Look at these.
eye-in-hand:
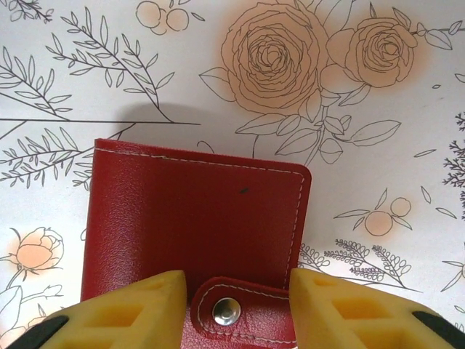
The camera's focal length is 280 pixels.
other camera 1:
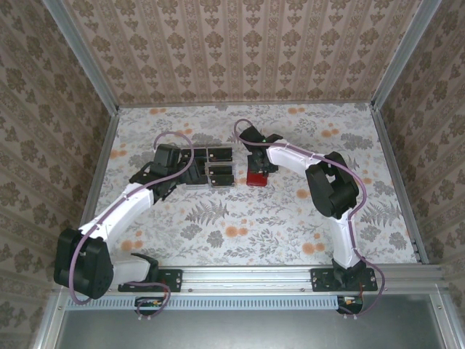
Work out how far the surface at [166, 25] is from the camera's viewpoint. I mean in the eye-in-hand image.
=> From where the picture was taken, the surface at [166, 25] is about 10.3 centimetres away.
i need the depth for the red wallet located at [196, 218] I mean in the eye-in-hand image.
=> From the lens, the red wallet located at [196, 218] is about 9.3 centimetres away.
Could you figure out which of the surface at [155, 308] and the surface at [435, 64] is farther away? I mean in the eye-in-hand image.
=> Between the surface at [155, 308] and the surface at [435, 64], the greater distance from the camera belongs to the surface at [435, 64].
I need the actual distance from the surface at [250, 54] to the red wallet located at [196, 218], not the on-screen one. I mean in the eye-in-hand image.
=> Between the surface at [250, 54] and the red wallet located at [196, 218], the distance is 6.3 centimetres.
